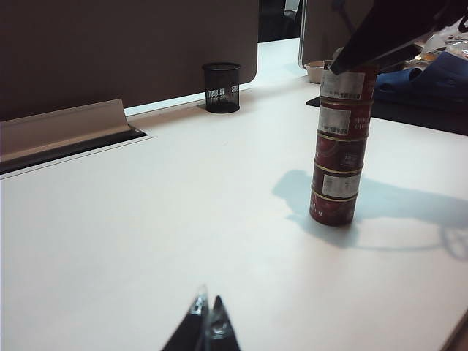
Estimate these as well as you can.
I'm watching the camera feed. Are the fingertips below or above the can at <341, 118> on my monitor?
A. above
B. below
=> B
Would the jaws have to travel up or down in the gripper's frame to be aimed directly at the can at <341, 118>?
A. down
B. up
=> A
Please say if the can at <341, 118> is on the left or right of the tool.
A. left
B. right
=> B
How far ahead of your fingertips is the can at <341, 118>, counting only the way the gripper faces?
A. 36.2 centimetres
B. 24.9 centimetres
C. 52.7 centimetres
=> B
